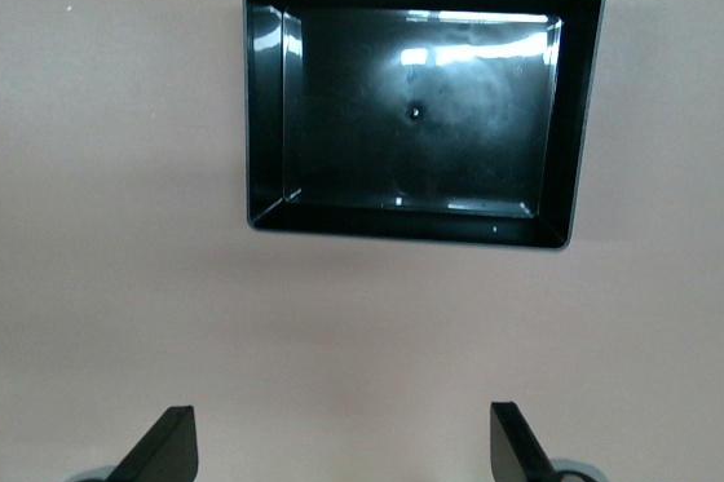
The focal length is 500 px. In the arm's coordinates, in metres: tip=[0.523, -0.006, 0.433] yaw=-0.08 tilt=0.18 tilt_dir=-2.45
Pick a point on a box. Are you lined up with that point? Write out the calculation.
Box: pixel (266, 100)
Spot straight below the gripper: (412, 191)
Offset right in the image ~ -0.154 m
Offset up in the image ~ 0.106 m
Image right, in the arm's axes = (cos(yaw), sin(yaw)) = (cos(-0.08), sin(-0.08)) = (0.997, -0.080)
Image up, in the arm's axes = (-sin(yaw), cos(yaw)) = (0.080, 0.997)
Move = offset right * image right + offset up * image up = -0.154 * (0.997, -0.080) + 0.106 * (0.080, 0.997) = (-0.145, 0.118) m
Goal = tip + move = (0.523, -0.006) + (-0.145, 0.118) = (0.378, 0.112) m
Length of the move = sqrt((-0.145)**2 + 0.118**2) = 0.187 m
Lined up (within 0.02 m)? 0.187 >= 0.02, so no
